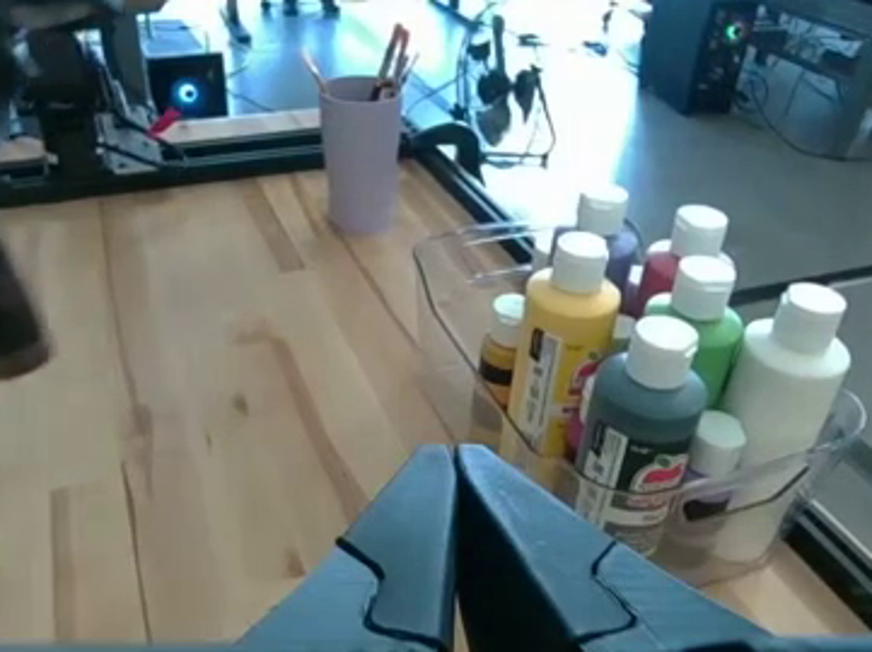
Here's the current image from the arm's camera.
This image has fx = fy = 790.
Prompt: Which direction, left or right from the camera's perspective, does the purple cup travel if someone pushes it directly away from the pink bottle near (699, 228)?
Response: Left

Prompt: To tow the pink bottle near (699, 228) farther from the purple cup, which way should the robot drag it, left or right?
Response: Right

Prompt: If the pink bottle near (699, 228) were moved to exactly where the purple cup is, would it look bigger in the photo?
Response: No

